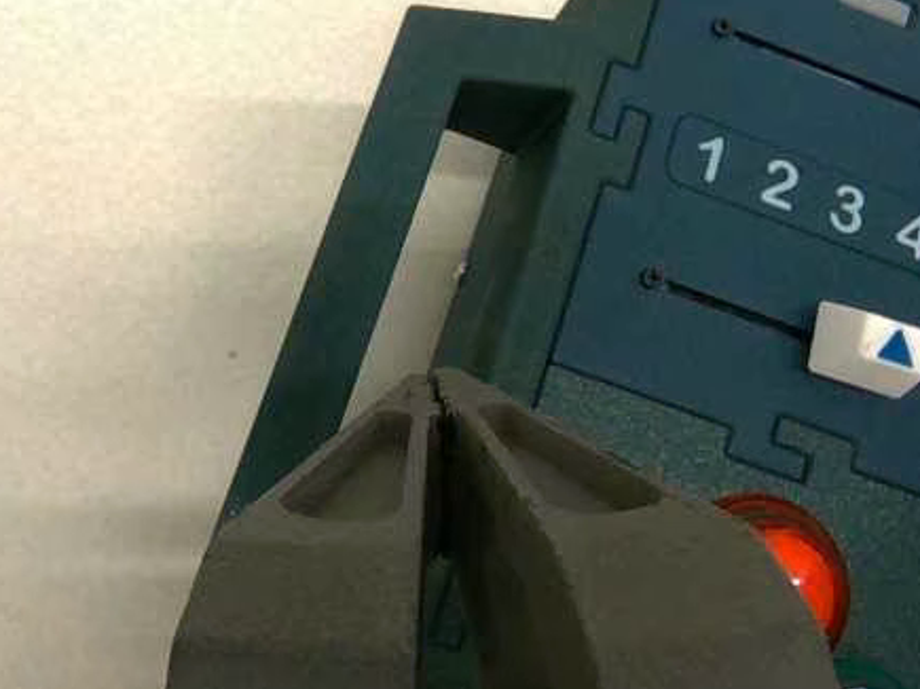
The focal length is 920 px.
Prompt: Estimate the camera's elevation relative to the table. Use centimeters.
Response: 25.4 centimetres.

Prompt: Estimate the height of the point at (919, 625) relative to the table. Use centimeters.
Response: 8.7 centimetres.

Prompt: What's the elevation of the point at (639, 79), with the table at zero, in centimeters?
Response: 8.8 centimetres.

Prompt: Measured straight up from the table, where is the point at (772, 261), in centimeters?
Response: 8.7 centimetres.

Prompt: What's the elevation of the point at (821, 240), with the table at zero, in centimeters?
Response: 8.7 centimetres.

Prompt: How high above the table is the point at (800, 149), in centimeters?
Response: 8.7 centimetres.

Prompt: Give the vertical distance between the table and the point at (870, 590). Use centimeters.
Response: 8.7 centimetres.

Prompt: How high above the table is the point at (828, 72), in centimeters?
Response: 8.7 centimetres.

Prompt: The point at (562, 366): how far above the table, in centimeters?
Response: 8.7 centimetres.

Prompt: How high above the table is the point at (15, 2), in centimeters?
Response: 0.0 centimetres.

